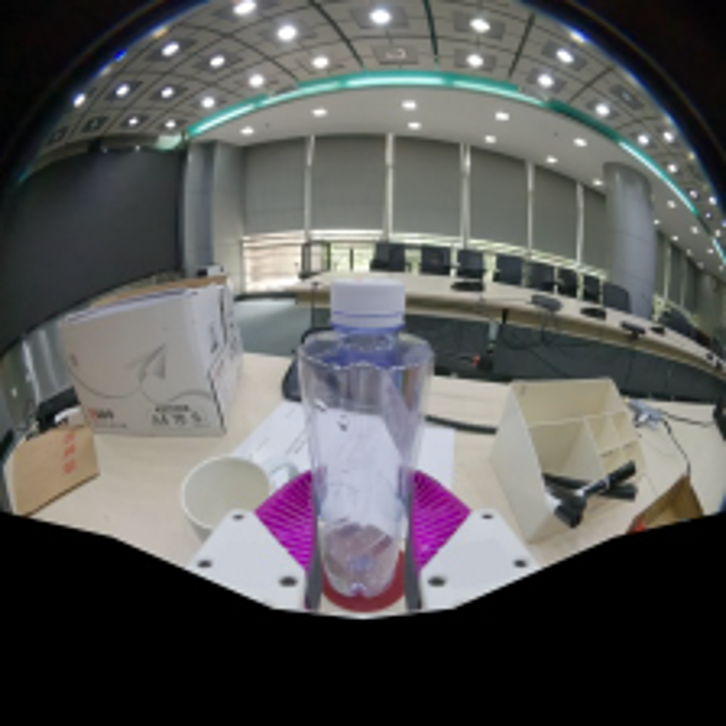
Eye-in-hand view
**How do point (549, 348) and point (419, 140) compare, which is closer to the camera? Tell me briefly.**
Between point (419, 140) and point (549, 348), the nearer to the camera turns out to be point (549, 348).

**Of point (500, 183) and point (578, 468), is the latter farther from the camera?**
No

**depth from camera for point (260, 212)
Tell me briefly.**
Measured from the camera, point (260, 212) is 4.39 m away.

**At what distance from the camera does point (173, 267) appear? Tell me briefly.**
Point (173, 267) appears at a camera distance of 3.39 m.

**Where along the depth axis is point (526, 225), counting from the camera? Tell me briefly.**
The depth of point (526, 225) is 4.09 m.

